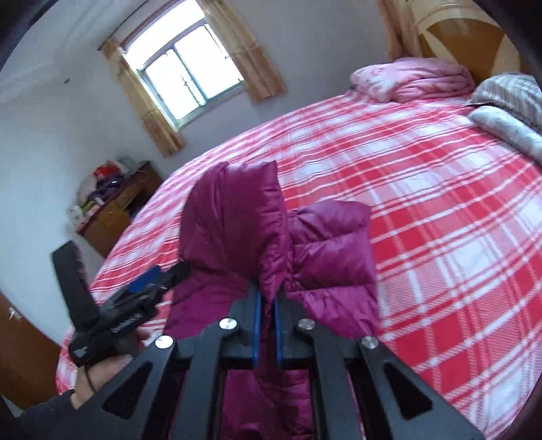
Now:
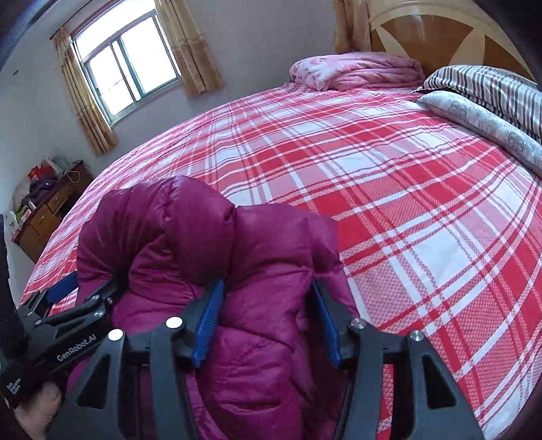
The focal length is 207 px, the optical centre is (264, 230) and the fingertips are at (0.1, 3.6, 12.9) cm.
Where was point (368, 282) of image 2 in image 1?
[422, 273]
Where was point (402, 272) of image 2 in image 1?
[444, 268]
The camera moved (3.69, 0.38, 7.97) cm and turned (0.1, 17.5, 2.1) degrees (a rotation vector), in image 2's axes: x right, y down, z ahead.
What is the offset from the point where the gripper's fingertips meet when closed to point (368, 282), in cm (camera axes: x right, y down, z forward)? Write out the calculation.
In image 1: (422, 273)
Lens distortion: too large to triangulate
Estimated depth: about 12.2 cm
Right of the camera: about 6.9 cm
Down from the camera: about 3.5 cm
Offset = (right, down, depth) - fingertips = (6.9, 3.5, 12.2) - (0.1, 3.6, 12.9) = (6.8, -0.1, -0.7) cm
Would closing now pinch that exact spot? no
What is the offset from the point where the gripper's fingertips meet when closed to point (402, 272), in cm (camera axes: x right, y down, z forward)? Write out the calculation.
In image 1: (444, 268)
Lens distortion: too large to triangulate
Estimated depth: about 11.6 cm
Right of the camera: about 9.4 cm
Down from the camera: about 2.9 cm
Offset = (right, down, depth) - fingertips = (9.4, 2.9, 11.6) - (0.1, 3.6, 12.9) = (9.3, -0.7, -1.3) cm
Would closing now pinch that exact spot? no
